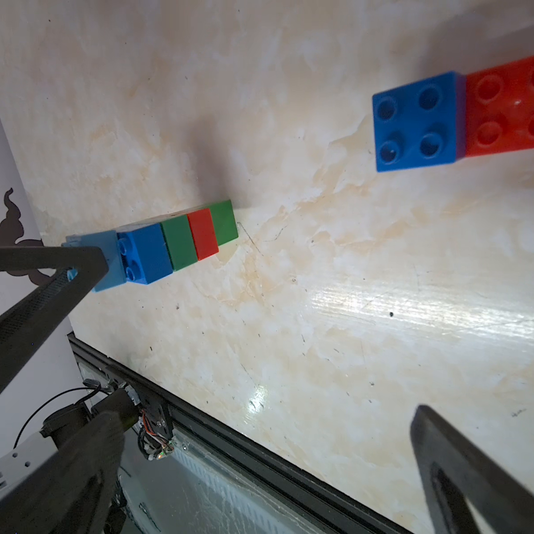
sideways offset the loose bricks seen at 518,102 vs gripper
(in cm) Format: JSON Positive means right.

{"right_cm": 9.7}

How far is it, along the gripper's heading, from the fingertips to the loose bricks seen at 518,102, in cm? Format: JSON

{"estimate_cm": 6.7}

